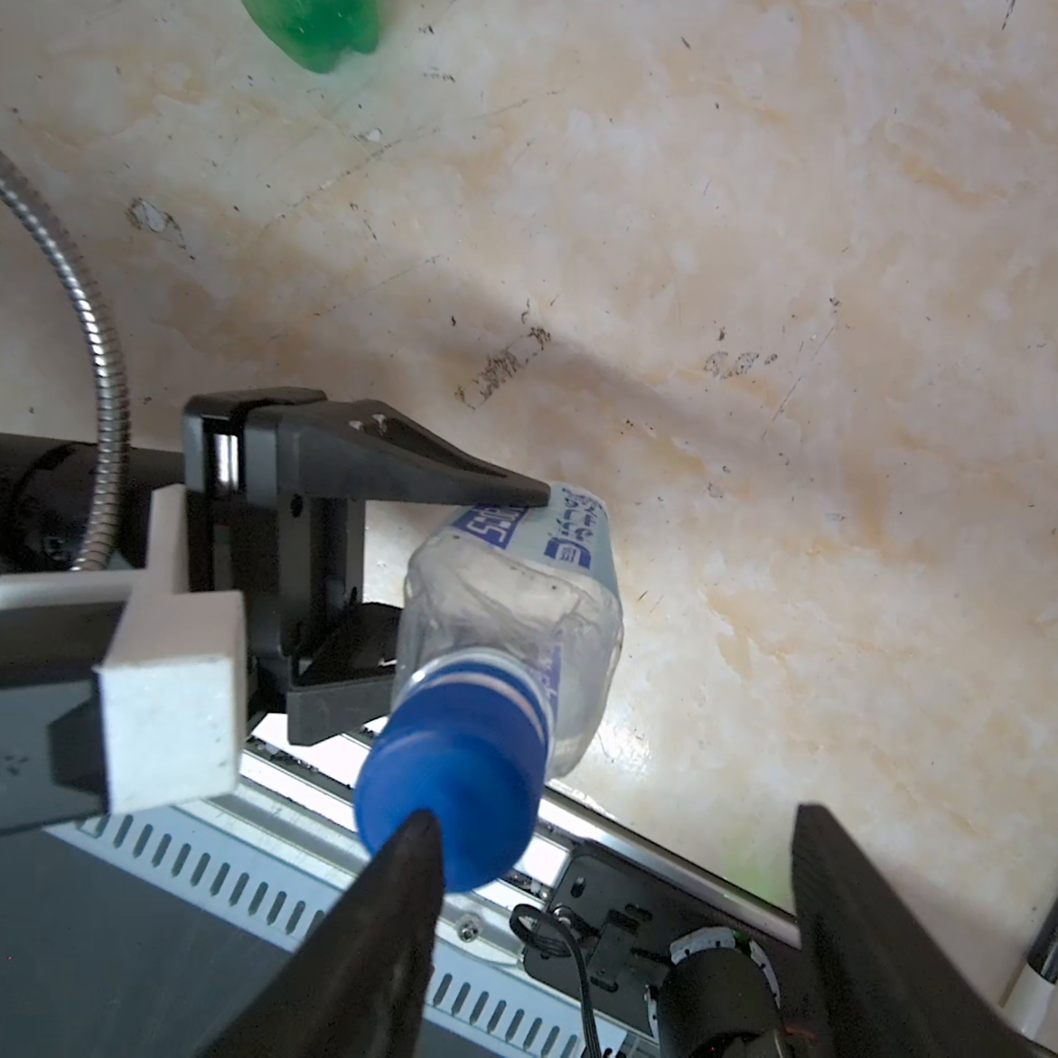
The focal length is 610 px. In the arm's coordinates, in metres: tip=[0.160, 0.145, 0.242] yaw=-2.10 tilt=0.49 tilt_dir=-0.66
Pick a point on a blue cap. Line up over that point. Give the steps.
Blue cap: pixel (460, 751)
Going straight down, the gripper lands at: (605, 719)
Gap right in the image ≈ -0.027 m
Gap up in the image ≈ 0.012 m (measured parallel to the ground, though from here the point appears below the landing spot)
Image right, in the arm's axes = (cos(yaw), sin(yaw)) = (cos(-2.10), sin(-2.10)) = (-0.505, -0.863)
Image up, in the arm's axes = (-sin(yaw), cos(yaw)) = (0.863, -0.505)
Move = gap right * image right + gap up * image up = -0.027 * (-0.505, -0.863) + 0.012 * (0.863, -0.505) = (0.024, 0.017) m
Goal = tip + move = (0.160, 0.145) + (0.024, 0.017) = (0.184, 0.162) m
Length of the move = sqrt(0.024^2 + 0.017^2) = 0.029 m
Lined up to begin with (within 0.02 m)? 0.029 >= 0.02, so no
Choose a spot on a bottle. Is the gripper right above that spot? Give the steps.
Bottle: pixel (514, 626)
Going straight down, the gripper lands at: (605, 719)
Gap right in the image ≈ -0.023 m
Gap up in the image ≈ 0.024 m
Image right, in the arm's axes = (cos(yaw), sin(yaw)) = (cos(-2.10), sin(-2.10)) = (-0.505, -0.863)
Image up, in the arm's axes = (-sin(yaw), cos(yaw)) = (0.863, -0.505)
Move = gap right * image right + gap up * image up = -0.023 * (-0.505, -0.863) + 0.024 * (0.863, -0.505) = (0.032, 0.008) m
Goal = tip + move = (0.160, 0.145) + (0.032, 0.008) = (0.192, 0.153) m
Length of the move = sqrt(0.032^2 + 0.008^2) = 0.033 m
Lined up (within 0.02 m)? 0.033 >= 0.02, so no
